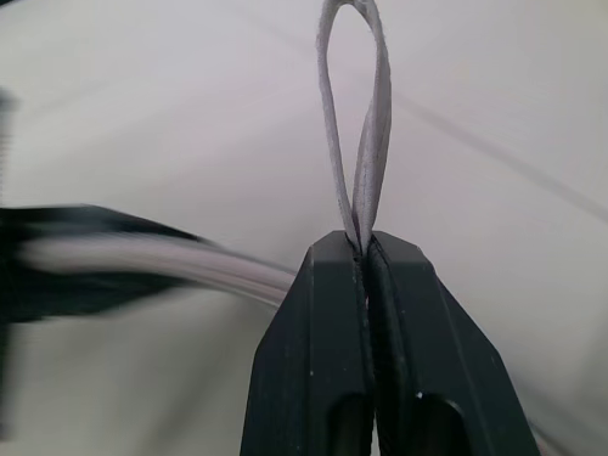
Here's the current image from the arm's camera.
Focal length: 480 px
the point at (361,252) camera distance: 0.086 meters
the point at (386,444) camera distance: 0.067 meters
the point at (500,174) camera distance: 0.252 meters
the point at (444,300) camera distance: 0.071 meters
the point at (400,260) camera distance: 0.078 meters
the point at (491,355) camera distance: 0.066 meters
